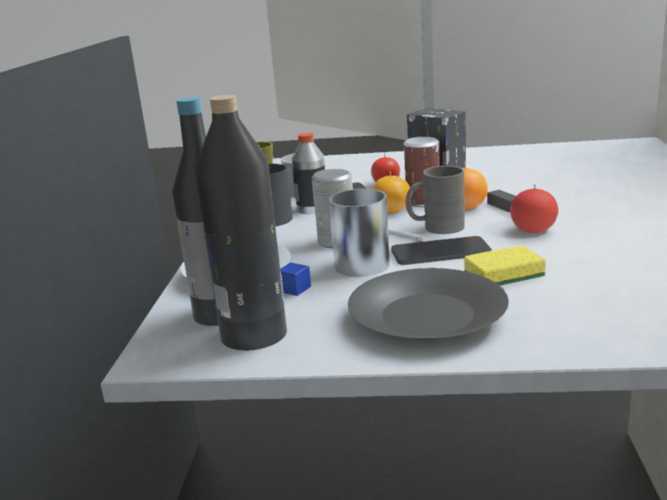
Query: Depth estimate for the pen near (x=406, y=235), please.
Result: ~122.8 cm.
Query: What's the depth to point (x=101, y=132)?
Result: ~154.8 cm.
Query: Can you measure point (x=110, y=481) to the pen near (x=406, y=235)?
Result: ~83.3 cm.
